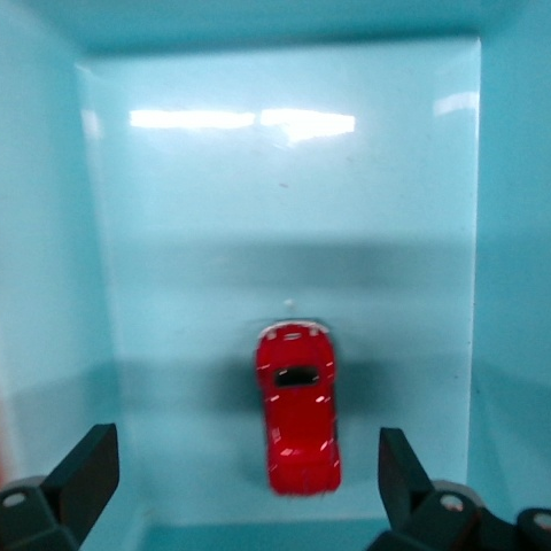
Along its longest axis, how long is the glossy red beetle toy at (300, 421) (millimeters)? Digits only.
101

Jaw opening for the glossy red beetle toy at (300, 421) (millimeters)? Digits only.
40

